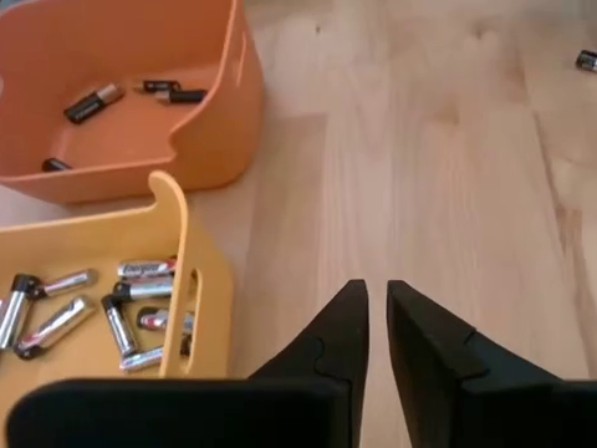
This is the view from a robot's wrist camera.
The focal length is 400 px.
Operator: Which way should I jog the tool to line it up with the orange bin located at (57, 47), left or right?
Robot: Left.
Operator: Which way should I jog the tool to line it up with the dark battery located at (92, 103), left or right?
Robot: Left.
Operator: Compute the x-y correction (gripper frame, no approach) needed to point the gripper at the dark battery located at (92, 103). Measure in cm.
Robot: Go 22.3 cm left and 3.9 cm up.
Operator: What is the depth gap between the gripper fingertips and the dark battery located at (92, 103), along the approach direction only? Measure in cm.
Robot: Around 25.1 cm to go.
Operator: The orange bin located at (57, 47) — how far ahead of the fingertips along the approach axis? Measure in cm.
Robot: Approximately 24.9 cm.
